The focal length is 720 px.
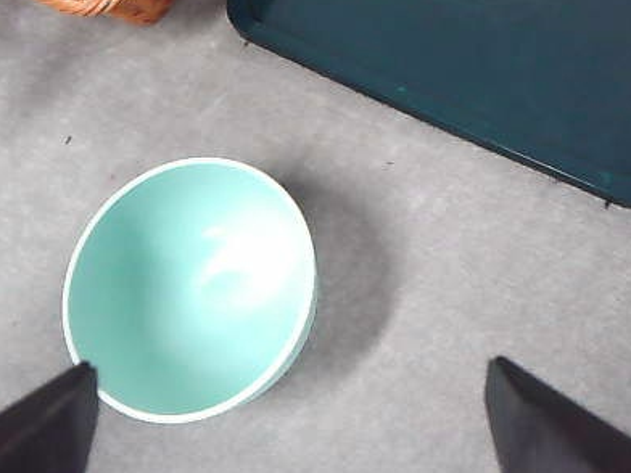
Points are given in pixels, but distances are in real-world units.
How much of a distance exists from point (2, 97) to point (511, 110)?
314 mm

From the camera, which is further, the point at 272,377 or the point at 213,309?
the point at 213,309

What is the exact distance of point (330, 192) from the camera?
1.228 feet

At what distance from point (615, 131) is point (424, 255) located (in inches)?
4.14

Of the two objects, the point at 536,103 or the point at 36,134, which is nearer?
the point at 536,103

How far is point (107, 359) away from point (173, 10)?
22.6cm

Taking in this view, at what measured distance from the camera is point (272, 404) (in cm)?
34.8

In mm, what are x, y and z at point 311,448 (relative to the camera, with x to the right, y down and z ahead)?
(-2, 97, 336)

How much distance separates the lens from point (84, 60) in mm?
448

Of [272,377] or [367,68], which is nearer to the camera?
[272,377]

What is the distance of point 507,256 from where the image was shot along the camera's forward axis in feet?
1.113

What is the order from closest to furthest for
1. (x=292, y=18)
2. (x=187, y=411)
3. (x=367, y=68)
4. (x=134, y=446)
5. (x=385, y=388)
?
(x=187, y=411) < (x=385, y=388) < (x=134, y=446) < (x=367, y=68) < (x=292, y=18)

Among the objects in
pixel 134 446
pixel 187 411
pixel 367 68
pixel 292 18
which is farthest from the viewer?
pixel 292 18

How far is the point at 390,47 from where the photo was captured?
1.275 ft

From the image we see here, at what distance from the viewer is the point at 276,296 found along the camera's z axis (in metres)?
0.365

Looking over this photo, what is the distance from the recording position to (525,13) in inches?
14.70

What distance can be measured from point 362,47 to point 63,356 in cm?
23.2

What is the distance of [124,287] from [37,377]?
0.077 meters

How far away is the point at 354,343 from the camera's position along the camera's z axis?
346 mm

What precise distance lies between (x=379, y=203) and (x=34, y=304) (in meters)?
0.199

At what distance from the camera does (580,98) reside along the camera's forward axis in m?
0.351

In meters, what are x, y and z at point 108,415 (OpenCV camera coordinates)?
(-0.105, 0.091, 0.368)

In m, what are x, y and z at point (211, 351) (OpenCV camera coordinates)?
(-0.051, 0.057, 0.358)
